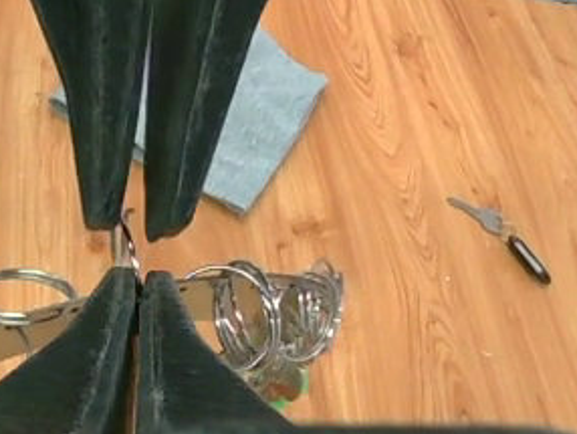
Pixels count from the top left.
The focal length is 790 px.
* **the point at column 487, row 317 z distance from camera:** 64.2 cm
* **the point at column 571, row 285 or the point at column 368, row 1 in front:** The point at column 571, row 285
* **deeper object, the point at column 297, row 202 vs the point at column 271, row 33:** The point at column 271, row 33
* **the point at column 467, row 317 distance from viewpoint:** 63.4 cm
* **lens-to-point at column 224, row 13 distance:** 12.4 cm
